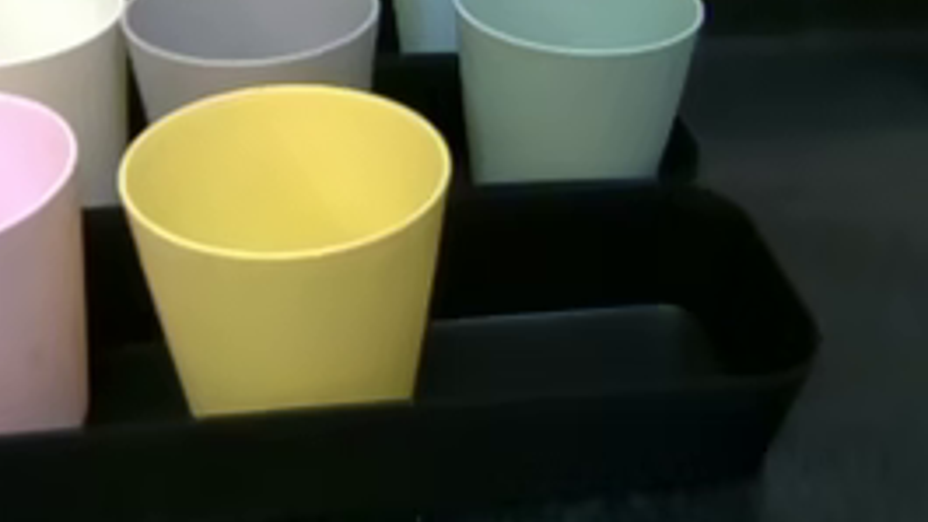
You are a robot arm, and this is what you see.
**How far is the yellow cup at 285,183 from where the picture was taken? In cm, please. Reply in plain English.**
Maybe 29.7 cm.

**gripper aperture needed for the yellow cup at 285,183? In cm, please. Reply in plain English.**
roughly 6.6 cm

**distance from camera to the tray at 618,355? In cm, please. Reply in plain English.**
About 34.1 cm from the camera.

